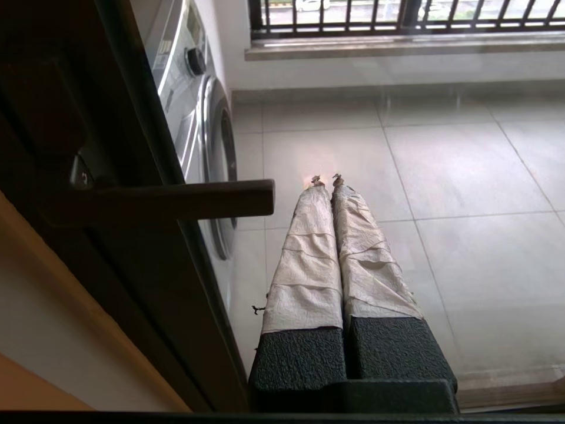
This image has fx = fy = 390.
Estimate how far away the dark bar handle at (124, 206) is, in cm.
19.3
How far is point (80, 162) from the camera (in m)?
0.188
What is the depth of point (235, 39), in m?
1.727
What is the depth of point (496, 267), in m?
1.382
